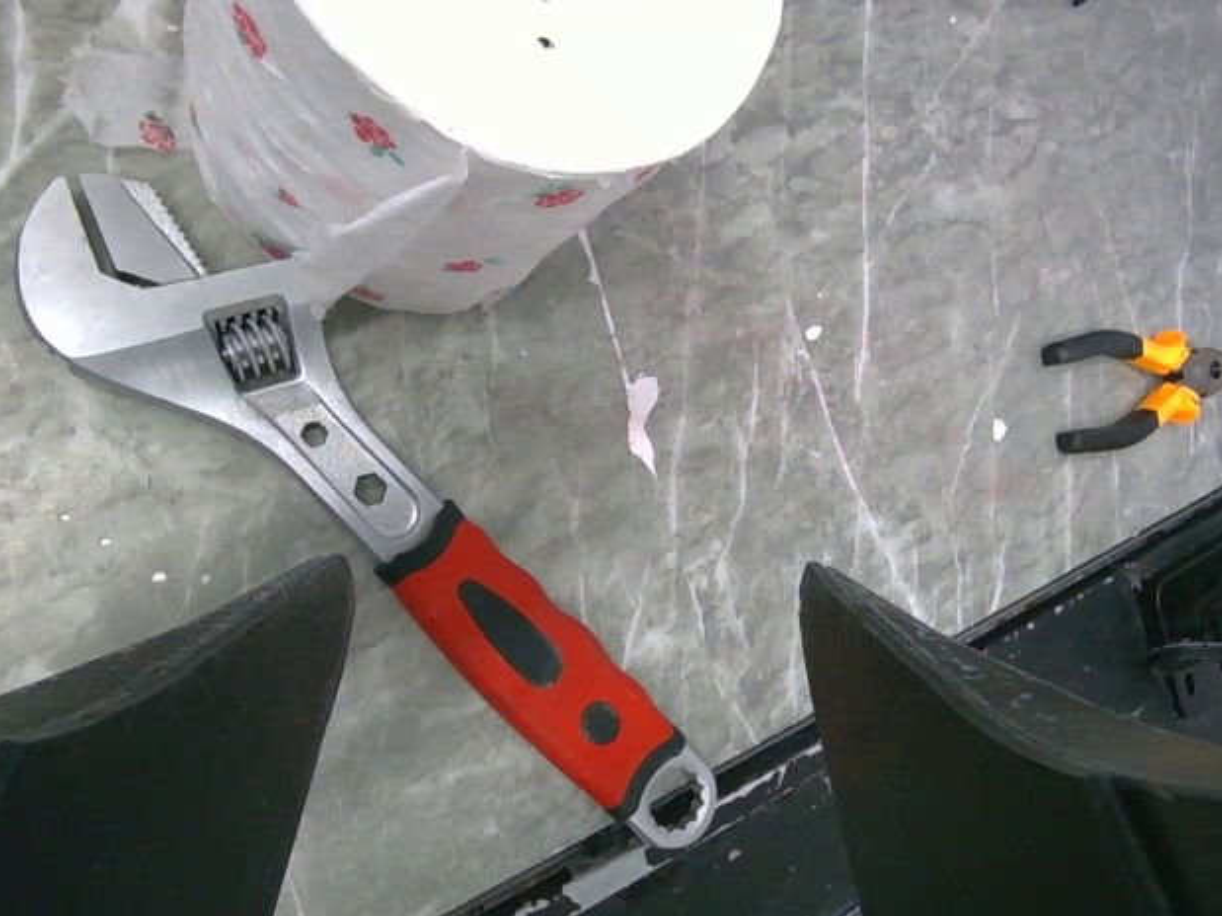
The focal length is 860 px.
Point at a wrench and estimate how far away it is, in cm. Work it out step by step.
Position in the image: (206, 344)
Edge pixels: (41, 196), (655, 705)
Size in pixels = sqrt((655 - 41)**2 + (705 - 196)**2) = 798 px
Actual size ~ 21.4 cm
Depth = focal length * actual size / size in pixels = 860 * 21.4 / 798 = 23.1 cm
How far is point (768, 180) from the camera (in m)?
0.319
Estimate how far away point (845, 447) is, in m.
0.327
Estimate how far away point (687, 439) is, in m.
0.295
